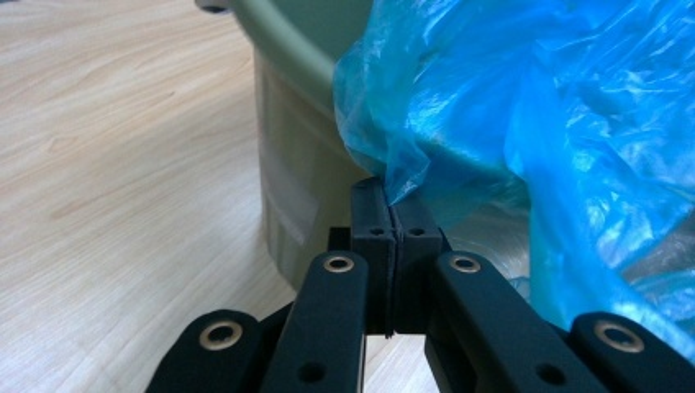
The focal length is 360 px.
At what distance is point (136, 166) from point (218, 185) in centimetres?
6.6

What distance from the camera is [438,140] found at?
93 millimetres

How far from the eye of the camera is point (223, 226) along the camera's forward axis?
0.275m

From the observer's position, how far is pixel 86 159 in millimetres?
278

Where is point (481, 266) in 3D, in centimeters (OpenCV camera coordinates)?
(2.7, 1.4, 7.2)

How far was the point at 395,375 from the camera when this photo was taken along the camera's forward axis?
244mm

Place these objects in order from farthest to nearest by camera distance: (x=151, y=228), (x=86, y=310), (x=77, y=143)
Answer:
(x=77, y=143)
(x=151, y=228)
(x=86, y=310)

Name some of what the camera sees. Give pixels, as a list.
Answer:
- bin wall [299,189]

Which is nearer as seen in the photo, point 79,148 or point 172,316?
point 172,316

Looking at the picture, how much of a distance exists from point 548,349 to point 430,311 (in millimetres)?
31

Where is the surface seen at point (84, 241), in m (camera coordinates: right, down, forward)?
(-0.181, 0.031, 0.243)

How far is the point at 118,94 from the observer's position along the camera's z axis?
1.059 feet

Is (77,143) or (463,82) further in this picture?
(77,143)

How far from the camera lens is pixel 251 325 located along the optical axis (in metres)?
0.060

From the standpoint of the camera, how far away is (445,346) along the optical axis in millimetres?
73

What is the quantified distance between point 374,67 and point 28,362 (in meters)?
0.249

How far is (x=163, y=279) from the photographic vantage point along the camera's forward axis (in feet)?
0.794

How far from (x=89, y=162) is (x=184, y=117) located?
3.38 inches
